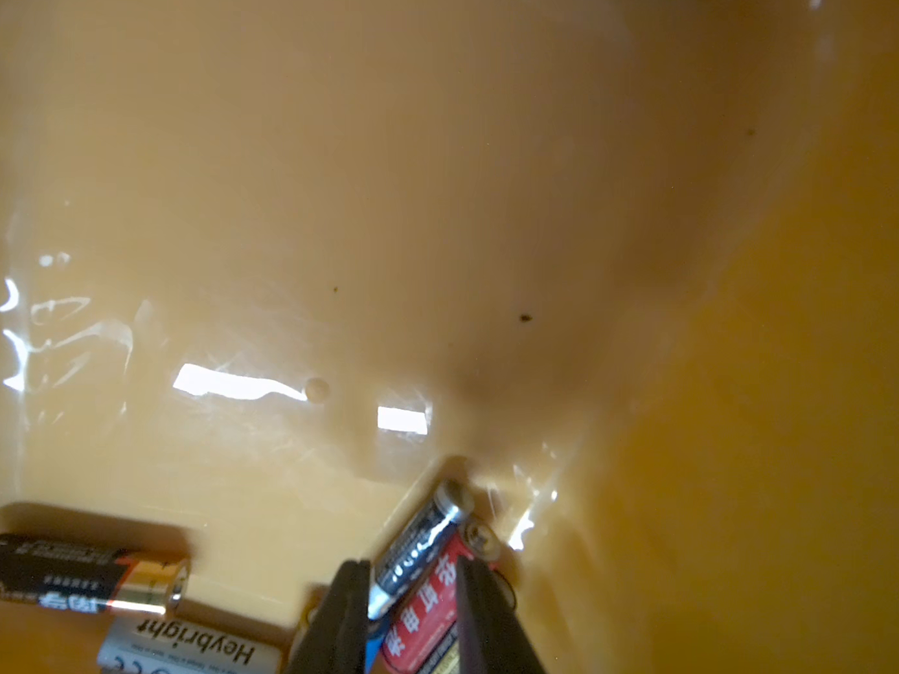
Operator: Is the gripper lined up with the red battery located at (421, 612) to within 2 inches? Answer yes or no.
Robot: yes
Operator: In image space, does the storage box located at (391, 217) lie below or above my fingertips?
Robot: above
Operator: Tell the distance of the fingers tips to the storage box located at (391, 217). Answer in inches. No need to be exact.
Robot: 3 inches
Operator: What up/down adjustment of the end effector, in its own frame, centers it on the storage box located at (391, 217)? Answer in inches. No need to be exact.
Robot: 3 inches up
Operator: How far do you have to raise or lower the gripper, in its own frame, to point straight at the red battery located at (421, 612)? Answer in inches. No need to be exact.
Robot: 1 inch down
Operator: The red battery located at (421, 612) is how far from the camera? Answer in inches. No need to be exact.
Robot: 5 inches
